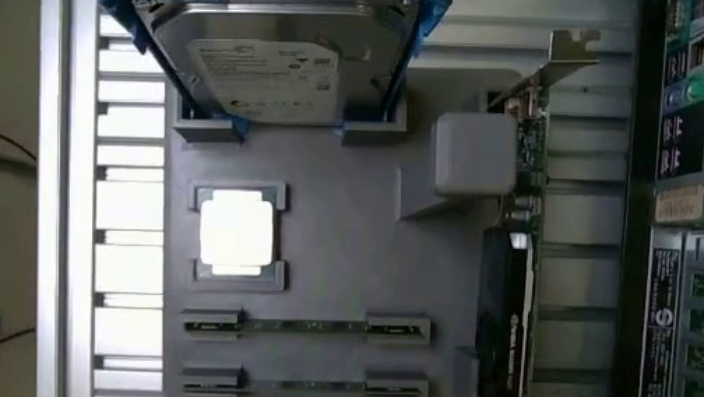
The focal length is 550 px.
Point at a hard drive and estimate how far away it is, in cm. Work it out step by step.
Location: (284, 39)
Endpoints: (132, 29), (424, 35)
Span in pixels = √((424 - 132)² + (35 - 29)²) = 292 px
True span ≈ 10.9 cm
Depth = focal length × true span / span in pixels = 550 × 10.9 / 292 = 20.5 cm
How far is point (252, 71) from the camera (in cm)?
24.0
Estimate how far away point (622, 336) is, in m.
0.324
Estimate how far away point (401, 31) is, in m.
0.201
